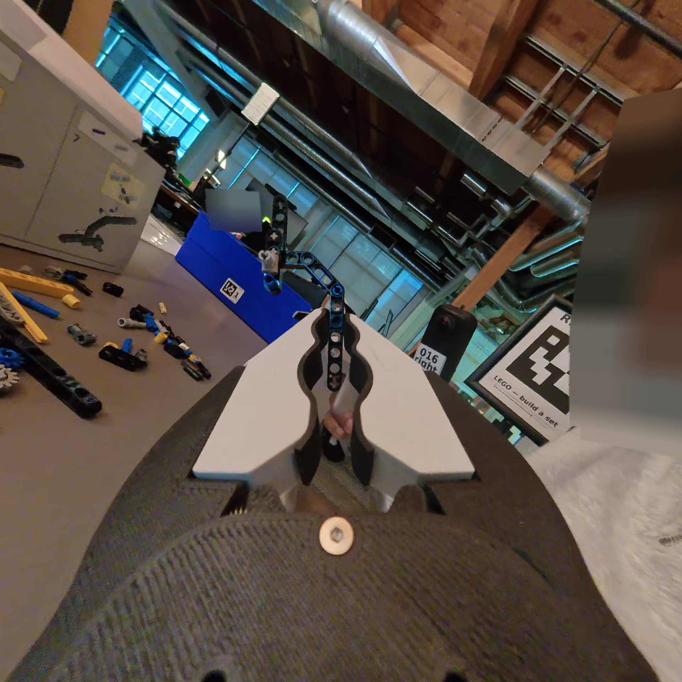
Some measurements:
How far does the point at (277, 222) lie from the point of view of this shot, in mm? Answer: That's 151 mm.
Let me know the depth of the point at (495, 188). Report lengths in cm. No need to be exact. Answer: Roughly 284 cm from the viewpoint.
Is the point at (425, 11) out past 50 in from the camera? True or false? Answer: True.
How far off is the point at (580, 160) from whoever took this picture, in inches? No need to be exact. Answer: 101 in or so.
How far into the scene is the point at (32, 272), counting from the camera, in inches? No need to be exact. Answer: Estimated at 9 in.
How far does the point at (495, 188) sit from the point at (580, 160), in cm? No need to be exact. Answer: About 68 cm, straight-line.
